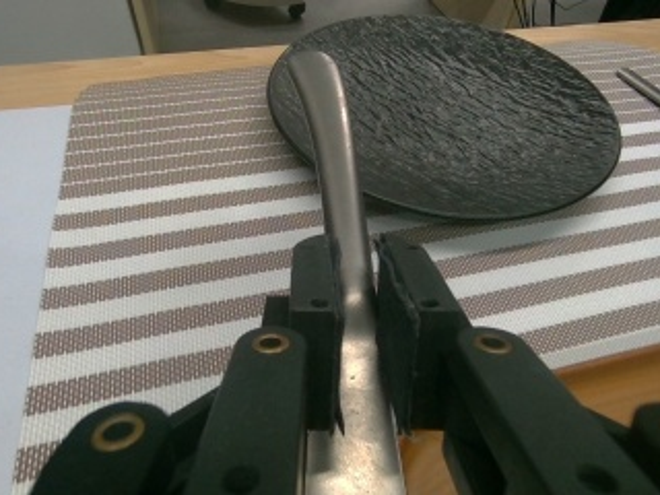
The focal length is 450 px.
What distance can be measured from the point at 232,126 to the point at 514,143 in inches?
6.68

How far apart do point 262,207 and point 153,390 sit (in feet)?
0.344

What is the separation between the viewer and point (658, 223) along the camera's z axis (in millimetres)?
247

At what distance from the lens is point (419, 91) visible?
297 millimetres

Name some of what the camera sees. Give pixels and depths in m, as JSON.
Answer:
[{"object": "silver metal utensil", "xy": [333, 145], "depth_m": 0.122}, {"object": "striped placemat", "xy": [182, 256], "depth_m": 0.207}, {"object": "black textured plate", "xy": [471, 114], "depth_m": 0.286}]

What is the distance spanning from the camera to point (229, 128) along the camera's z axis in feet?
0.893

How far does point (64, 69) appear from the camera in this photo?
0.339m

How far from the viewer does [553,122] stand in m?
0.277

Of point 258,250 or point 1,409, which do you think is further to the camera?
point 258,250

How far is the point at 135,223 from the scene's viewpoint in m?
0.218

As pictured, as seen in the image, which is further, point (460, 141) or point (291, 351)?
point (460, 141)

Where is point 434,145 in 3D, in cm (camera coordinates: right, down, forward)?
(6.0, -6.0, 26.3)

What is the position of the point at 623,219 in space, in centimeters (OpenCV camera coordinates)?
(15.8, -1.5, 24.7)

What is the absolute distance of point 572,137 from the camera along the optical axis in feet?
0.871

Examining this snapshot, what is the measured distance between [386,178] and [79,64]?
0.276 m

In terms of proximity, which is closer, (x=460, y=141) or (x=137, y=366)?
(x=137, y=366)

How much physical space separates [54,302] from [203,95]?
0.546 feet

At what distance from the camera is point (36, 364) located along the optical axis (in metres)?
0.169
